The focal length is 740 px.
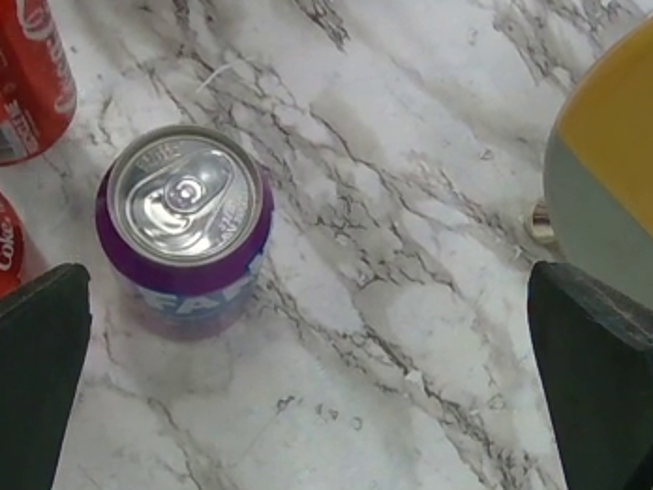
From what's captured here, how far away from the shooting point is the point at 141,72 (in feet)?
1.302

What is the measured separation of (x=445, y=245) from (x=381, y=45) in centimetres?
12.5

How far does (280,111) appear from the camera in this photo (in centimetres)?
40.4

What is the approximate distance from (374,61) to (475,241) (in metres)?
0.120

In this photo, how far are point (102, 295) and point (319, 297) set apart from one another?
0.106m

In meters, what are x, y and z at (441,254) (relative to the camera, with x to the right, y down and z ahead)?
(0.061, 0.005, 0.394)

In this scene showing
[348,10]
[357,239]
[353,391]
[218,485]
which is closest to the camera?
[218,485]

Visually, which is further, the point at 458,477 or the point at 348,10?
the point at 348,10

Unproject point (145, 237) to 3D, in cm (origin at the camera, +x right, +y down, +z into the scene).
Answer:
(-6.2, -0.3, 25.7)

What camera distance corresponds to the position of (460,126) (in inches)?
16.52

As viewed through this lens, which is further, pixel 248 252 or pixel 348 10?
pixel 348 10

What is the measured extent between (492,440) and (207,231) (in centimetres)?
19.3

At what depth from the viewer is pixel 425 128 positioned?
416 millimetres

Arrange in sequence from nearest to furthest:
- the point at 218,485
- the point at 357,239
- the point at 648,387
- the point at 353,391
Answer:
1. the point at 648,387
2. the point at 218,485
3. the point at 353,391
4. the point at 357,239

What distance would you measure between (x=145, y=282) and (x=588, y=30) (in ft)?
1.104

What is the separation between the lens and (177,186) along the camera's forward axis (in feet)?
0.862

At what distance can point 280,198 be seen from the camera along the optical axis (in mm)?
389

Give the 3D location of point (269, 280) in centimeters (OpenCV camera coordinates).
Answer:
(-2.9, 1.7, 37.5)

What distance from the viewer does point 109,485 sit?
335 mm

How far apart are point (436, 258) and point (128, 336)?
16.0 cm

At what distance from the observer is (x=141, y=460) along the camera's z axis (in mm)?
340

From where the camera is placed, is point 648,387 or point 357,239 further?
point 357,239

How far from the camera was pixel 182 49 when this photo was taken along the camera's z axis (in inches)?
15.96
